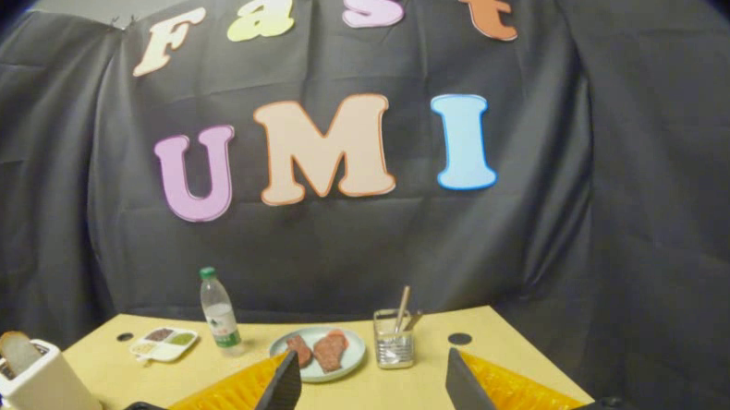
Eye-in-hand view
The small dish at pixel x=164, y=344 sits 550 mm from the camera.
Weighing the bottle at pixel x=219, y=313 against the point at x=460, y=112 for camera distance, the nearer is the bottle at pixel x=219, y=313.
The estimated depth of the plate at pixel x=318, y=354 from the camera is 539 mm.
Measured from the camera, the point at x=445, y=30 is 813 mm away.
The depth gap between the point at x=413, y=363 and the farther point at x=336, y=21 is 286 mm.
Of the point at x=196, y=117 and the point at x=332, y=399, the one in front from the camera's view is the point at x=332, y=399.
